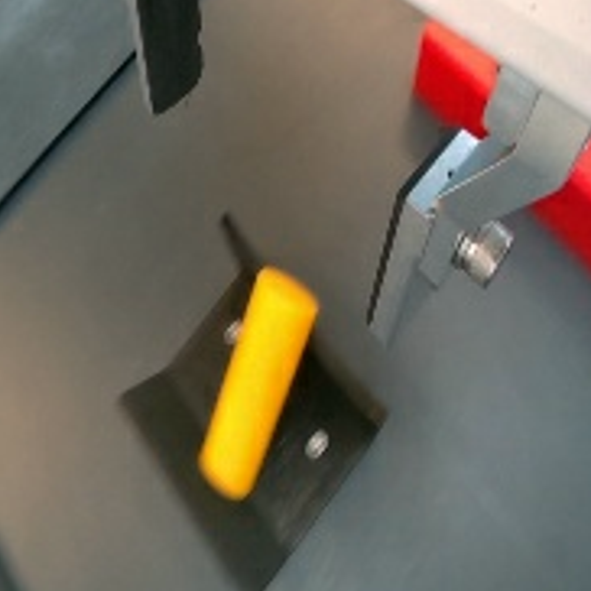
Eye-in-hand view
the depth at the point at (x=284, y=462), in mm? Approx. 317mm.
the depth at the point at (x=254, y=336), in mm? Approx. 269mm.
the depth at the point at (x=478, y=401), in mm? Approx. 324mm.
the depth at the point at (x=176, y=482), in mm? Approx. 289mm.
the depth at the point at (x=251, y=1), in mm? Approx. 404mm.
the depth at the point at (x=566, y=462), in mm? Approx. 313mm.
